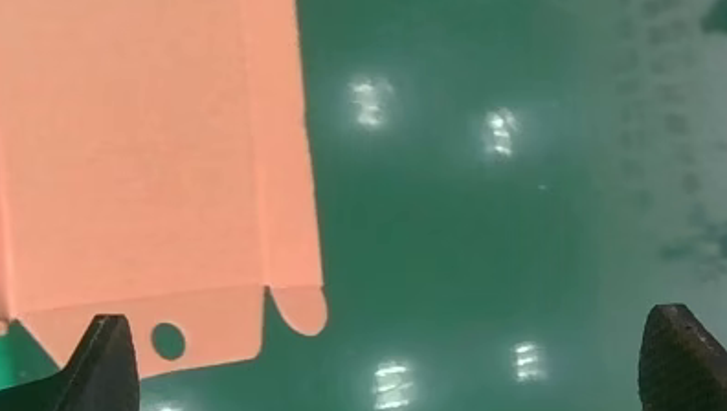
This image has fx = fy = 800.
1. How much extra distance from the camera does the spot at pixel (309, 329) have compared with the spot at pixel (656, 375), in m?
0.395 metres.
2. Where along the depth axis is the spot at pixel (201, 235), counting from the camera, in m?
0.479 metres.
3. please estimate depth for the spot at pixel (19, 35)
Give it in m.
0.421 metres.
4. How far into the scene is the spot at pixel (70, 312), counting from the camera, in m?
0.409 metres.
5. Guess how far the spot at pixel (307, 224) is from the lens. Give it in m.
0.552 metres.
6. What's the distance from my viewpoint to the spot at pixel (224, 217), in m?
0.496 metres.
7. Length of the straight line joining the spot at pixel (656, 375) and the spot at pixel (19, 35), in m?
0.381 metres.
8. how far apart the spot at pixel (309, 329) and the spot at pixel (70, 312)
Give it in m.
0.177 metres.
